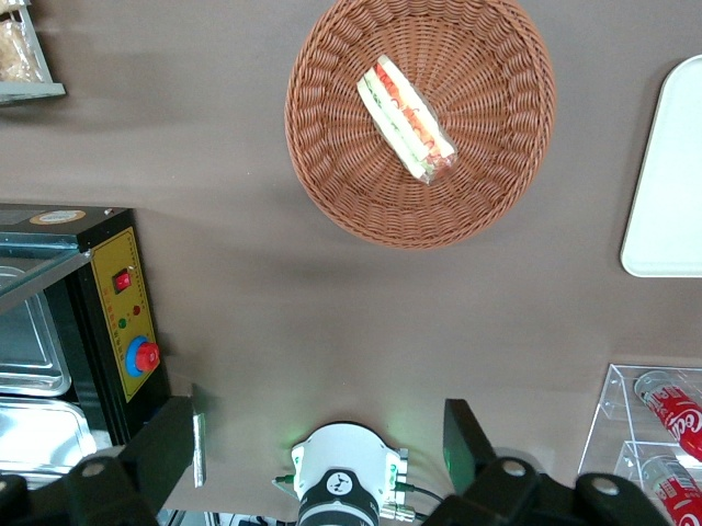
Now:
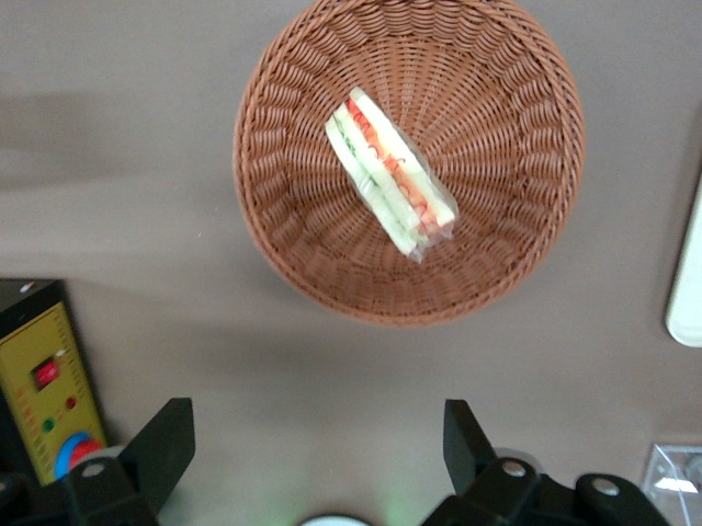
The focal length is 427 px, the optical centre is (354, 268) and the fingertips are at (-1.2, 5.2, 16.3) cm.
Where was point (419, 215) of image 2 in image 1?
[428, 149]
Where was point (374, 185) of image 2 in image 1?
[395, 129]
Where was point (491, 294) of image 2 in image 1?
[481, 223]
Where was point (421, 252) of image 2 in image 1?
[429, 176]
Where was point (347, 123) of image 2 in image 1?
[374, 82]
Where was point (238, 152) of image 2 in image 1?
[290, 102]
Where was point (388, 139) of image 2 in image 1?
[407, 94]
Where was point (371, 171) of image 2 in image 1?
[393, 118]
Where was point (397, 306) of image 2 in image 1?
[406, 232]
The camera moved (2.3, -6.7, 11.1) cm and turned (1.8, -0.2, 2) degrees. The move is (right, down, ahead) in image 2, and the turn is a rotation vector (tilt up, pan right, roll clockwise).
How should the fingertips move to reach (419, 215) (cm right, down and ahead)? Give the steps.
Match in image 1: (428, 149)
Lens distortion: small
Corrected for the turn = (428, 149) rotated by (-1.8, 0.2, -2) degrees = (425, 161)
Parallax in y = 161 - 215 = -54 px
Pixels from centre = 161 - 268 = -107 px
Depth = (focal length × move down - pixels from centre × move ahead) / parallax = (427 × (-6.7) - (-107) × 11.1) / (-54) = (-2860.9 - (-1187.7)) / (-54) = -1673.2 / (-54) = 31.0 cm
Right of the camera = (x - centre x) × depth / focal length = (419 - 354) × 31.0 / 427 = 4.7 cm
Down from the camera = (y - centre y) × depth / focal length = (215 - 268) × 31.0 / 427 = -3.8 cm
Offset = (right, down, depth) - fingertips = (4.7, -3.8, 31.0) - (-1.2, 5.2, 16.3) = (5.9, -9.0, 14.7) cm
Between the fingers? no
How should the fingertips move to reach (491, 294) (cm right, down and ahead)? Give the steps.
Match in image 1: (481, 223)
Lens distortion: small
Corrected for the turn = (481, 223) rotated by (-1.8, 0.2, -2) degrees = (481, 232)
Parallax in y = 232 - 294 = -62 px
Pixels from centre = 232 - 268 = -36 px
Depth = (focal length × move down - pixels from centre × move ahead) / parallax = (427 × (-6.7) - (-36) × 11.1) / (-62) = (-2860.9 - (-399.6)) / (-62) = -2461.3 / (-62) = 39.7 cm
Right of the camera ≈ 12.9 cm
Down from the camera ≈ 2.4 cm
Offset = (right, down, depth) - fingertips = (12.9, 2.4, 39.7) - (-1.2, 5.2, 16.3) = (14.1, -2.8, 23.4) cm
Between the fingers? no
